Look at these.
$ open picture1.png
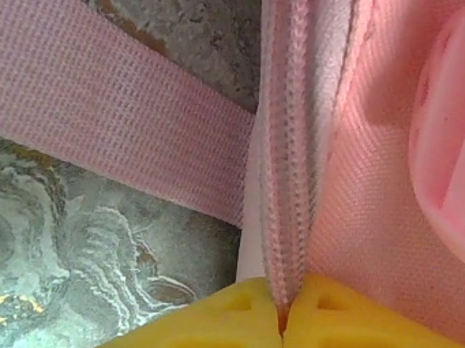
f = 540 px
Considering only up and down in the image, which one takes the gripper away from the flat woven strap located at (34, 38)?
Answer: down
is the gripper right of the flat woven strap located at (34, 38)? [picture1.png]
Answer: yes
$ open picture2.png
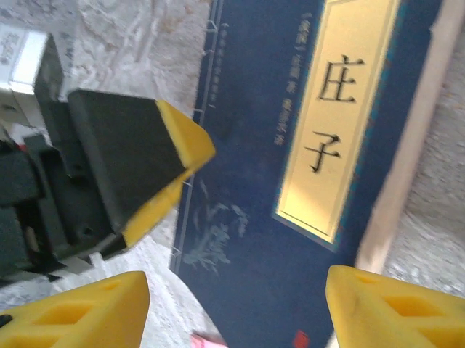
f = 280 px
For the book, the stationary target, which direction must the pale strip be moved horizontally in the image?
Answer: left
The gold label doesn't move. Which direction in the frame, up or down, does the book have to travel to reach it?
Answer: up
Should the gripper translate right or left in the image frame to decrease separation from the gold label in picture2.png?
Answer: right
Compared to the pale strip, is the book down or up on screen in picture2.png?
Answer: down
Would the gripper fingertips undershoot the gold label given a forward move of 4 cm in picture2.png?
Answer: yes
